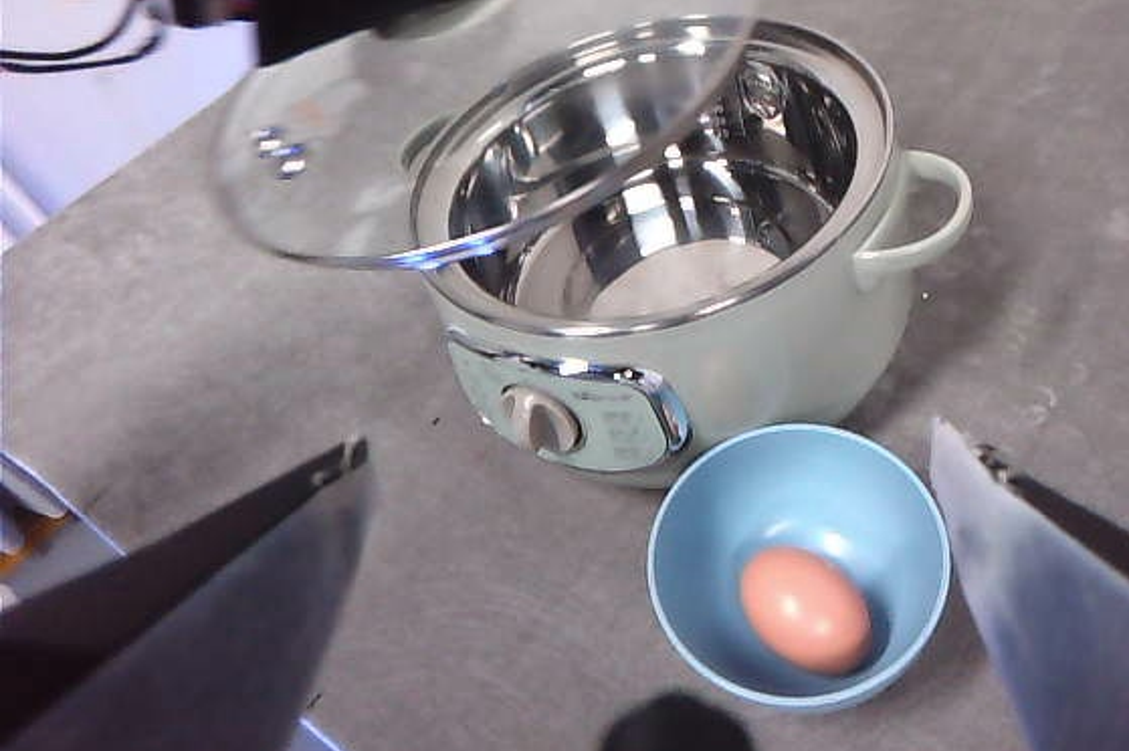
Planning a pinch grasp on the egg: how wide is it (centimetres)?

6 cm

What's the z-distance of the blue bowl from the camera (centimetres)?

41 cm

